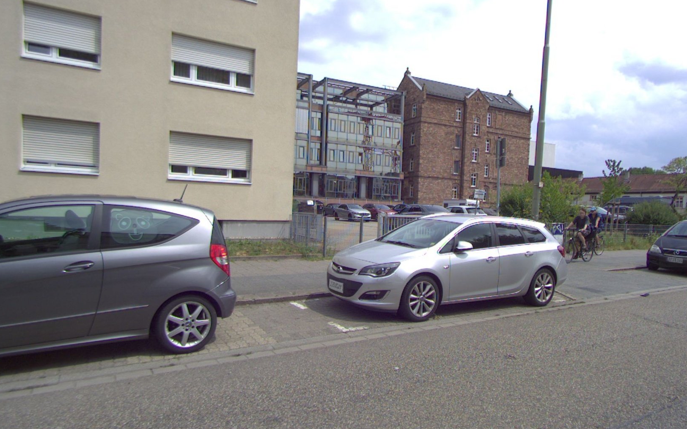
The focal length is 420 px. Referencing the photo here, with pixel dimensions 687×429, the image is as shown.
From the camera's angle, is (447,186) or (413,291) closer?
(413,291)

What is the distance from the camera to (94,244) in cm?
396

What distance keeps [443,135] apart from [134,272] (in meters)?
62.2

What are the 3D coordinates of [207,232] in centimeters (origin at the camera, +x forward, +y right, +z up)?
(462, -150, -19)

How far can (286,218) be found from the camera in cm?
1409

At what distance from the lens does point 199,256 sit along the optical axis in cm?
443

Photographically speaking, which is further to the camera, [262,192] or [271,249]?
[262,192]

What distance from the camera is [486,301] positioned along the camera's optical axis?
23.6 ft

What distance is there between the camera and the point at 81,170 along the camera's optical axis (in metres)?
11.4

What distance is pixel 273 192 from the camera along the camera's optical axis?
13773mm

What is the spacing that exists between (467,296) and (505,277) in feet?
2.97

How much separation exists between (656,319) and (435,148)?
57.4m

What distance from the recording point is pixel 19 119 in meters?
10.7

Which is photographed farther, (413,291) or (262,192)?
(262,192)

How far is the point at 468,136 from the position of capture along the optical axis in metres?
64.0

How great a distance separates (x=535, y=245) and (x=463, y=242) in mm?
1917

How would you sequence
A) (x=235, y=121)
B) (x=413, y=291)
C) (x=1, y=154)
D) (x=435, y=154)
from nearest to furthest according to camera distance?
(x=413, y=291) → (x=1, y=154) → (x=235, y=121) → (x=435, y=154)

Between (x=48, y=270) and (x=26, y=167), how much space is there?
29.8 ft

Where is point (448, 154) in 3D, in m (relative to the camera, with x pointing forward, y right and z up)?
(63.30, 15.95, 8.74)

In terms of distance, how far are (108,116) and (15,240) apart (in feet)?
25.6

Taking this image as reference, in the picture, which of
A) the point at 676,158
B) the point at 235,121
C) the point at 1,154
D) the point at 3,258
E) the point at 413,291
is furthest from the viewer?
the point at 676,158

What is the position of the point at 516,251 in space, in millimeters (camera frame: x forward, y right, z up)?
(6944, 2885, -594)

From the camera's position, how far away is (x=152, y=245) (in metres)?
4.18
